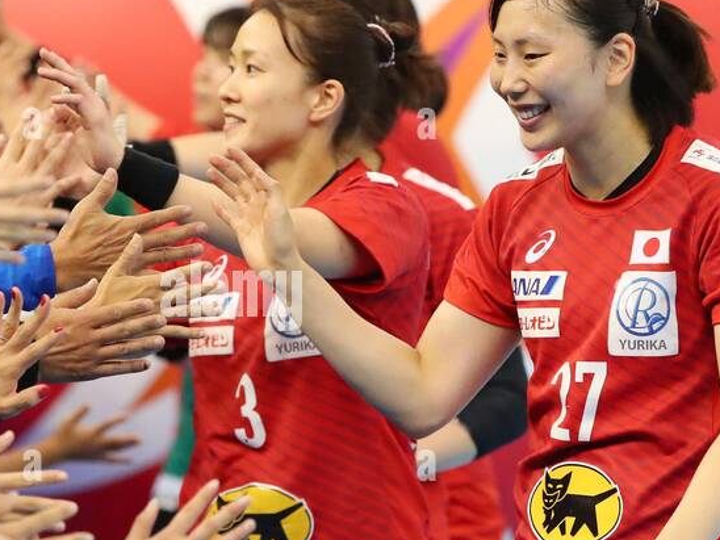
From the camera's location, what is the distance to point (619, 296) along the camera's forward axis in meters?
3.68

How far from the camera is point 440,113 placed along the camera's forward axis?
212 inches

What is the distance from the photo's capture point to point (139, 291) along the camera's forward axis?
3.97 metres

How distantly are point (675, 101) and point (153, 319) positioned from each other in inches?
38.7

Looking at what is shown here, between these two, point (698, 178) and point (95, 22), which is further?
point (95, 22)

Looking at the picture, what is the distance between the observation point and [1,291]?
4114 millimetres

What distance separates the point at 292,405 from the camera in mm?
4196

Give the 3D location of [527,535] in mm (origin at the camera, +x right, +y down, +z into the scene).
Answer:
(281, 446, 3736)

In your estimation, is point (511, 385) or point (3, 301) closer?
point (3, 301)

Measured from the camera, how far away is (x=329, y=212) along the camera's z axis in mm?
4152

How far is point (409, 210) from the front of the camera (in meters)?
4.26

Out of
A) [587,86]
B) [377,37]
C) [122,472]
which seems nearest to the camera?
[587,86]

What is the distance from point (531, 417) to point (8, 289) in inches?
40.7

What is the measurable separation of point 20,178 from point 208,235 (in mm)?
782

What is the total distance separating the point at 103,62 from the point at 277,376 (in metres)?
1.52

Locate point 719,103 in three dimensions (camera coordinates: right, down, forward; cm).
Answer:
(90, -42, 565)

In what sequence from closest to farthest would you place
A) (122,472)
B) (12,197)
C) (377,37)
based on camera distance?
(12,197), (377,37), (122,472)

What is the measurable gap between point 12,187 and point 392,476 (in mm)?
1323

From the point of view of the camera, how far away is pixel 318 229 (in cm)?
406

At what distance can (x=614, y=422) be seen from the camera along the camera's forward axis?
144 inches

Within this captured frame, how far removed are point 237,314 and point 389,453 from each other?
395 mm

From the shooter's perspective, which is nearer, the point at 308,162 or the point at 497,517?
the point at 308,162

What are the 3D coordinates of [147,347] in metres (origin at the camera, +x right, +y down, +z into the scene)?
(-0.38, 0.14, 3.95)
